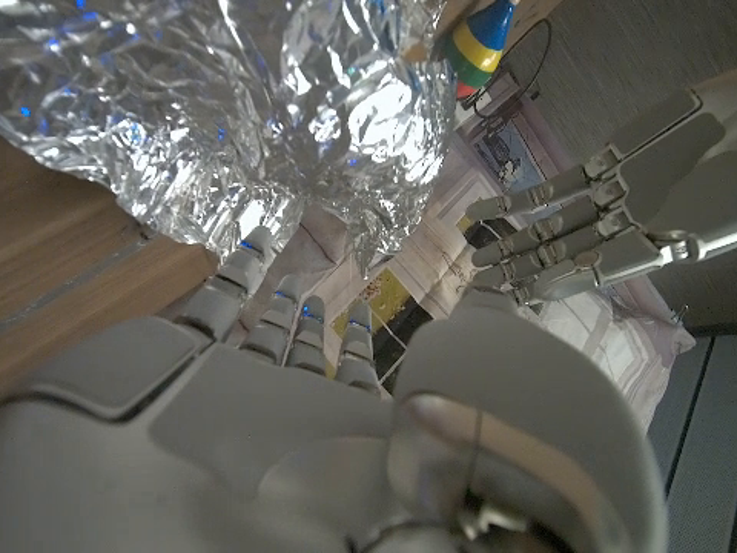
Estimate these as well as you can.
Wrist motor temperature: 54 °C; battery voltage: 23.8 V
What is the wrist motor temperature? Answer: 54 °C
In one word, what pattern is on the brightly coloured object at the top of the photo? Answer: Striped
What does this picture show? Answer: Two grey robot hands are seen close up, with one of them near a large piece of crumpled silver foil.
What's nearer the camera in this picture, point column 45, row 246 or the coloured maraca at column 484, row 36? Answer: Point column 45, row 246.
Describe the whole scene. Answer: A grey robotic hand fills the lower part of the view, and a second one reaches in from the right. Crumpled, shiny foil covers the upper left next to a brown wooden surface. Behind them are a colourful striped object and some pale, crinkled material with printed patches.
